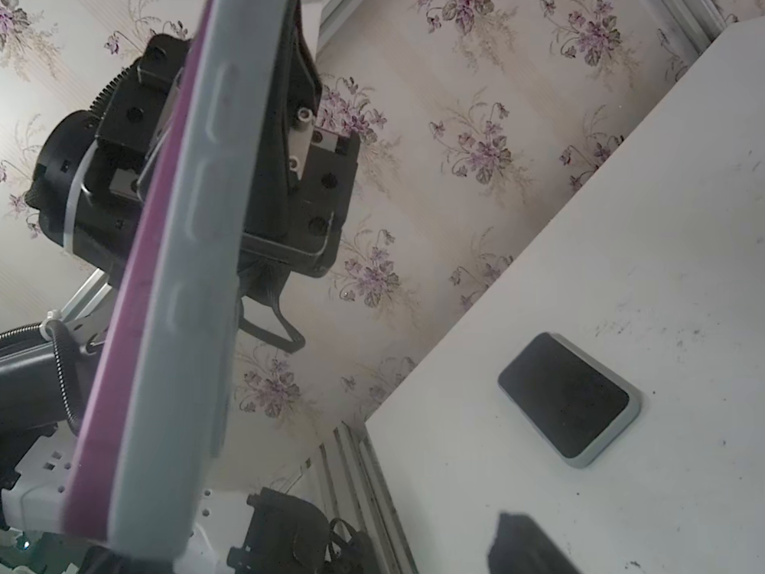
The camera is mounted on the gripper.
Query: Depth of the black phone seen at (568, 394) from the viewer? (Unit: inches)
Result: 18.0 in
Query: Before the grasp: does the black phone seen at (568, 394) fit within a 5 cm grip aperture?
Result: No
